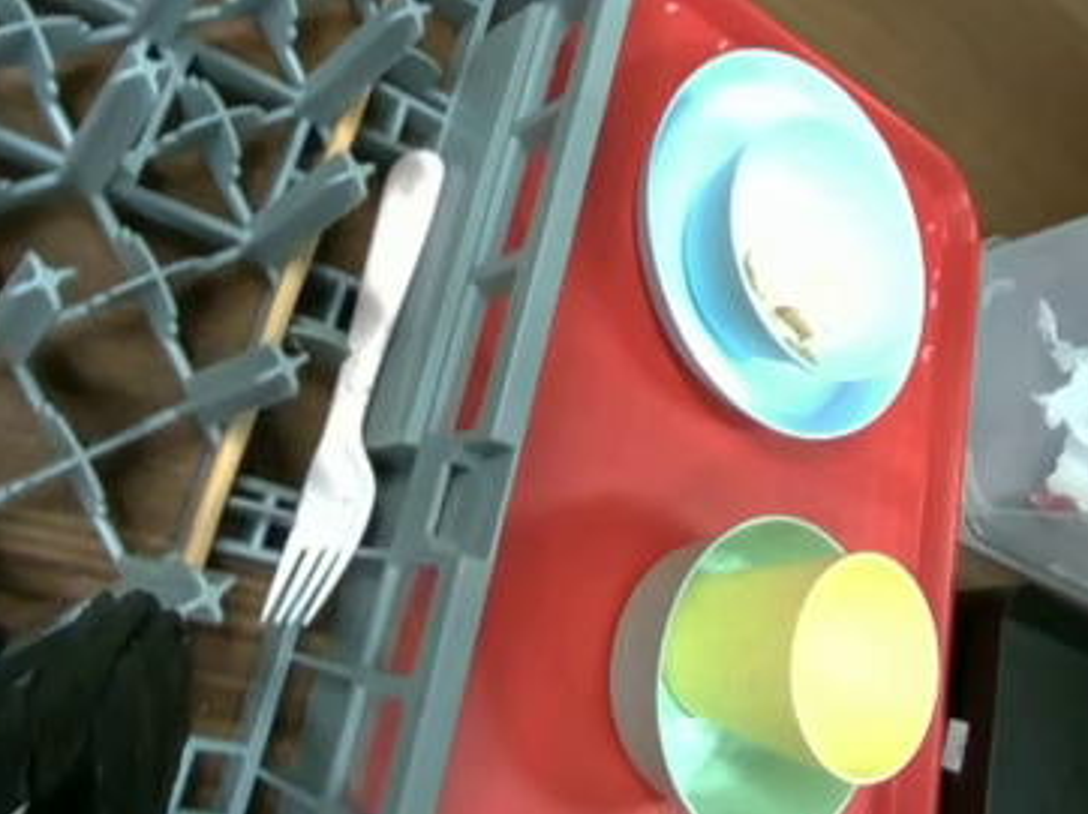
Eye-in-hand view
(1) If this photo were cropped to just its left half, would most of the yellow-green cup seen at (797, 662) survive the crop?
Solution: no
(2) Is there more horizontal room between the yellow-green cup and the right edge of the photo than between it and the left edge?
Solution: no
